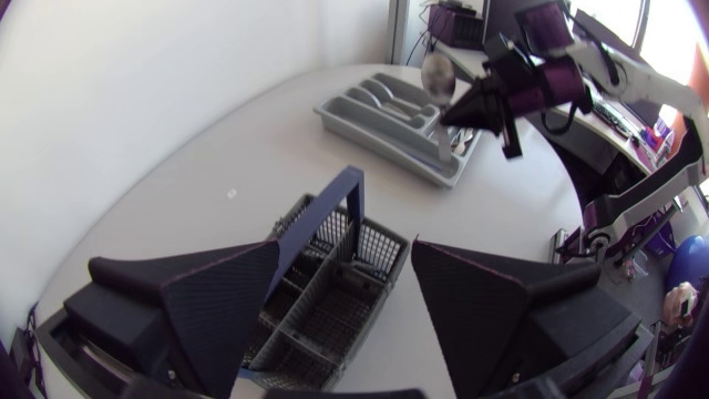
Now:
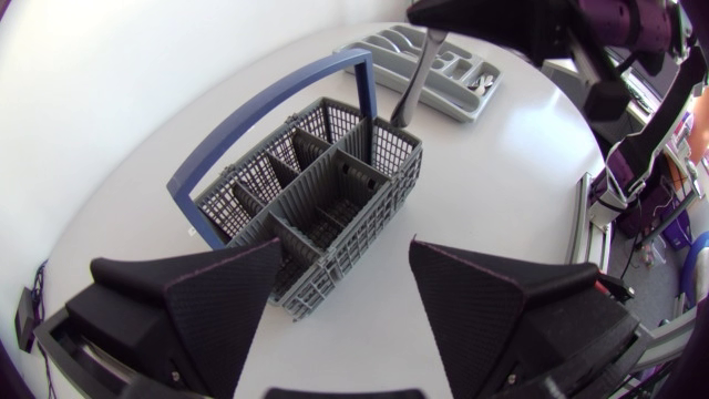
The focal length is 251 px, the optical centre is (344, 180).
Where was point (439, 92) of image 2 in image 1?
[419, 156]
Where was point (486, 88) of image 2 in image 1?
[466, 144]
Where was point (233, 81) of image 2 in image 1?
[213, 133]
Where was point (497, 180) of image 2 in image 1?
[474, 247]
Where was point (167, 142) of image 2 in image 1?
[150, 199]
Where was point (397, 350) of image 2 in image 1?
out of view
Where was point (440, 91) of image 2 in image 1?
[420, 153]
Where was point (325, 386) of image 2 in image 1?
out of view
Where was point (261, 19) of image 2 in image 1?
[241, 65]
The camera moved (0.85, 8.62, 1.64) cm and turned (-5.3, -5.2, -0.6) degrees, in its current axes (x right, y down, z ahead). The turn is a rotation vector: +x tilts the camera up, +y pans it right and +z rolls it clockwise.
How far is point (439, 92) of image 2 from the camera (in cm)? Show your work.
Same point in image 1: (419, 156)
Lens distortion: too large to triangulate
Depth by eye ≈ 50.3 cm
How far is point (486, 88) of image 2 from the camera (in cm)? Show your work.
Same point in image 1: (466, 144)
Lens distortion: too large to triangulate
Depth by eye ≈ 51.4 cm
